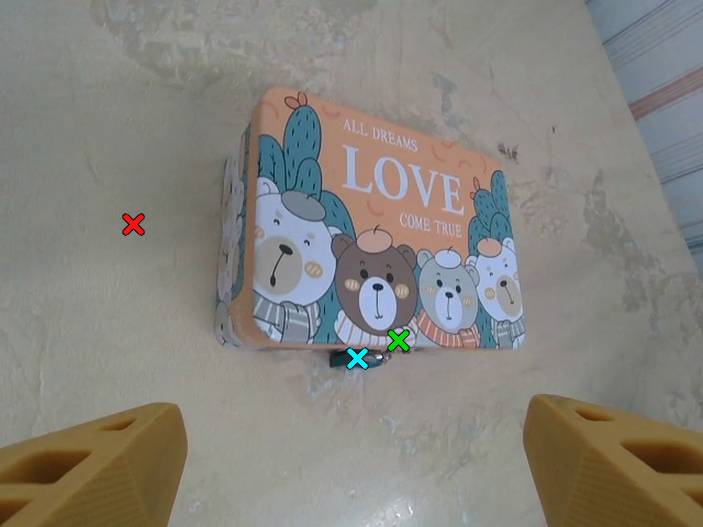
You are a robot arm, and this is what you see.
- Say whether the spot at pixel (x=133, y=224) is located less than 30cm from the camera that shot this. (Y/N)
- Y
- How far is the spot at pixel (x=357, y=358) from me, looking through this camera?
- 25.0cm
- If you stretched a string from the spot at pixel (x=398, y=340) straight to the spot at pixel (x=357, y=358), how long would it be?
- 4.4cm
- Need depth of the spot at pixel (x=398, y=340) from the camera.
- 21.4cm
